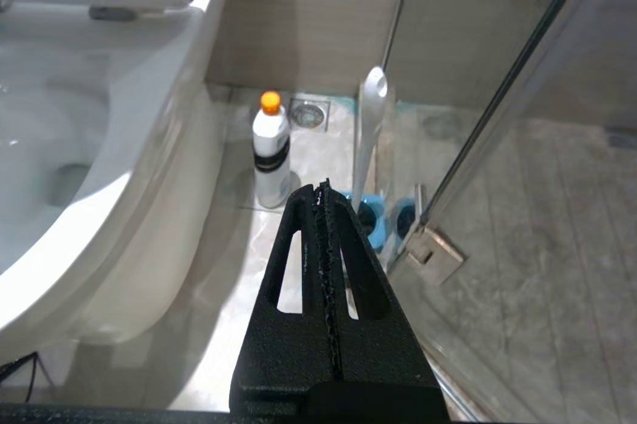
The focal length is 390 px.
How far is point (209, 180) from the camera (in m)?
0.818
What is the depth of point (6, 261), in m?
0.511
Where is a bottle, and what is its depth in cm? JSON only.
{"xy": [270, 123], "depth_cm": 64.2}
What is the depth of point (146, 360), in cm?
69.0
